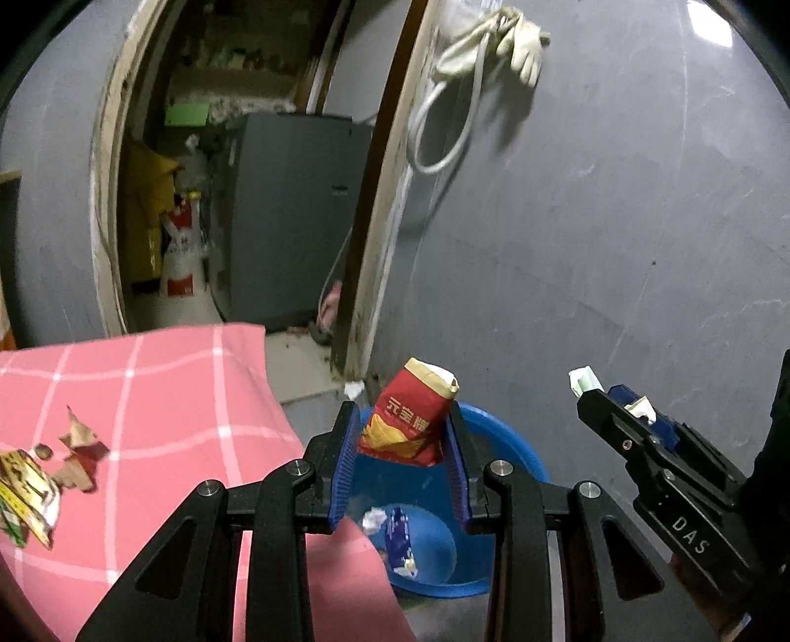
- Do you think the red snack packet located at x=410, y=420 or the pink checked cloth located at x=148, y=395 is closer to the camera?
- the red snack packet
